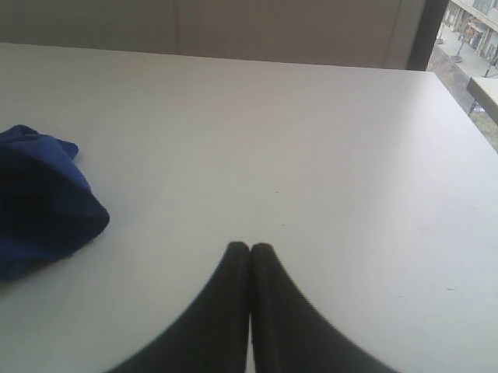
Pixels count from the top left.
I want to know the distance between the gripper fingertips and the blue towel seen at (39,205). Answer in centimeters. Answer: about 26.3 cm
